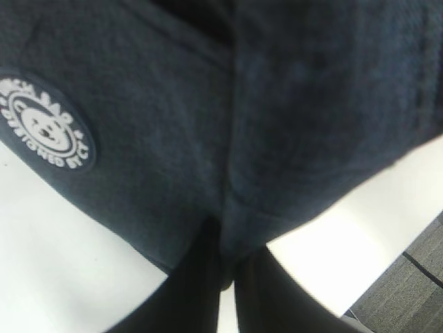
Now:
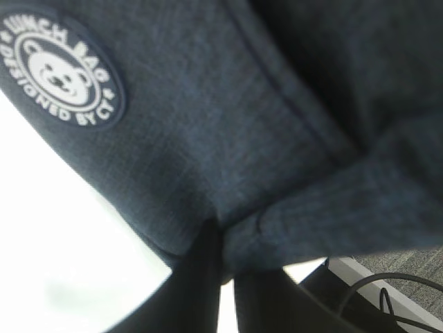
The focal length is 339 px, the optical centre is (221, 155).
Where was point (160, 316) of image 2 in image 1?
on the gripper
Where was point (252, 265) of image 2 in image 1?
on the gripper
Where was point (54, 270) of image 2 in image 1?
out of view
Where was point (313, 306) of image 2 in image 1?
on the gripper
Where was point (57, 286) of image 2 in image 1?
out of view
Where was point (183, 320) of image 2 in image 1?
on the gripper
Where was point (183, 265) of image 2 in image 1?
on the gripper
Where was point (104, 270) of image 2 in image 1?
out of view
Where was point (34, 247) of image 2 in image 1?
out of view
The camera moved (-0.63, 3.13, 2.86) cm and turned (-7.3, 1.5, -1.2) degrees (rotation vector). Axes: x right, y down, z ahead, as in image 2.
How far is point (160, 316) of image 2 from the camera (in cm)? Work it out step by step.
Same point in image 1: it moves with the camera, so can't triangulate
Depth ≈ 6.6 cm
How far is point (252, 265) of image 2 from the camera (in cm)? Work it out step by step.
Same point in image 1: it moves with the camera, so can't triangulate
Depth ≈ 8.8 cm
